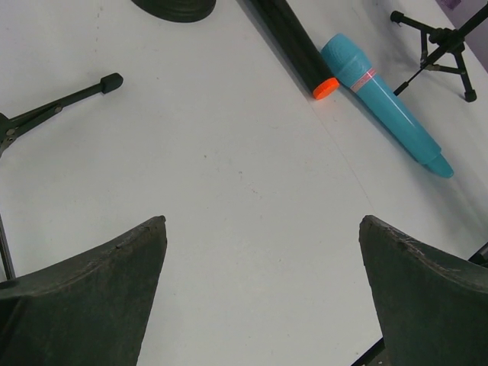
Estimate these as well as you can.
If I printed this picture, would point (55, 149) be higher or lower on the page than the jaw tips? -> higher
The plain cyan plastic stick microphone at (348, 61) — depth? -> 405 millimetres
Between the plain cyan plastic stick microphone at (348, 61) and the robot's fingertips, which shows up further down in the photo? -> the robot's fingertips
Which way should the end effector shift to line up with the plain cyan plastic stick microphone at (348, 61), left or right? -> right
